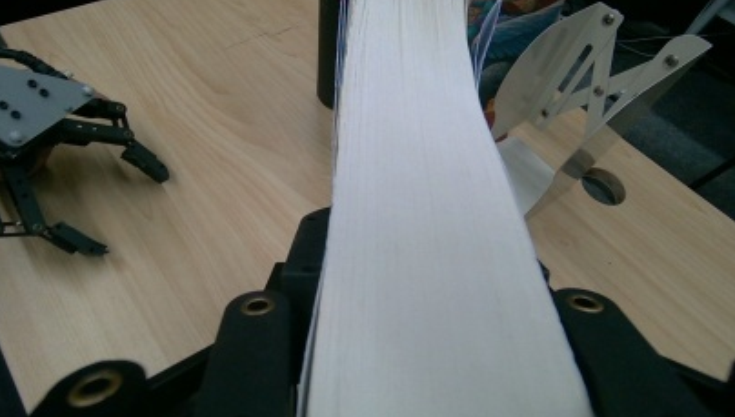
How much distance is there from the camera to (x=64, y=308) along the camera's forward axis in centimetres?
29.0

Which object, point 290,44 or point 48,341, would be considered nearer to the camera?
point 48,341

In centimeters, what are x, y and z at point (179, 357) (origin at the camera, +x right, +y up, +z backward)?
(-13.6, -10.8, -28.3)

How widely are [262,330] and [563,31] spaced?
0.369m

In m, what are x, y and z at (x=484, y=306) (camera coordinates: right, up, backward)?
(0.020, -0.017, -0.068)

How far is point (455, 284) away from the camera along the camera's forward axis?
7.1 cm

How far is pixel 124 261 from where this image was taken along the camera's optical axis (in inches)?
12.41

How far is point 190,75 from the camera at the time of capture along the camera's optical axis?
0.432 m

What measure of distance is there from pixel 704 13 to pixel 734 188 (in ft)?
2.297

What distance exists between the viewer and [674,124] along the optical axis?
1.491m

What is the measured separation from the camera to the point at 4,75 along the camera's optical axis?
0.225m

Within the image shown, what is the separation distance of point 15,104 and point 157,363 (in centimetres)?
18.8

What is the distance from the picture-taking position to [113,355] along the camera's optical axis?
0.914ft

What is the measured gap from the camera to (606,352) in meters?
0.061

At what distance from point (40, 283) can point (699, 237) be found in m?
0.604

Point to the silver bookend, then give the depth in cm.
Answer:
(597, 91), 35.9 cm

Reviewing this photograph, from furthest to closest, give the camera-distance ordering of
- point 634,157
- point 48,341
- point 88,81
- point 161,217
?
1. point 634,157
2. point 88,81
3. point 161,217
4. point 48,341

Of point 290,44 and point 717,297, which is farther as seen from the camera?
point 290,44
